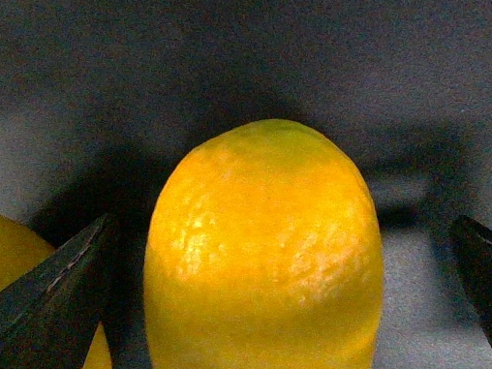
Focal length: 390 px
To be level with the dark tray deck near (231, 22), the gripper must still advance 4.6 cm.
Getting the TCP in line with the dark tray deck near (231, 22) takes 1.4 cm left and 4.2 cm up.
